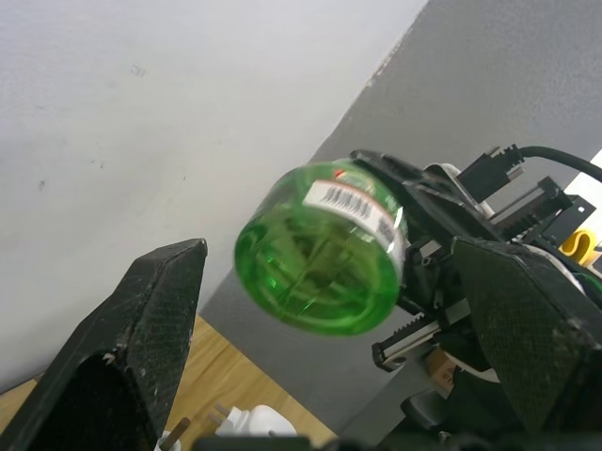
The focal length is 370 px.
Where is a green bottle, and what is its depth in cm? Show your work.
Position in the image: (318, 254)
Endpoints: (281, 320), (379, 182)
Size in the image = √((379 - 281)² + (320 - 182)²) = 169 px
Actual size ≈ 5.3 cm
Distance from the camera = focal length × actual size / size in the image = 370 × 5.3 / 169 = 11.6 cm
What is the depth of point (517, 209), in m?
0.155
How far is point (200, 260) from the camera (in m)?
0.104
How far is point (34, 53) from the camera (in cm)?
17.5
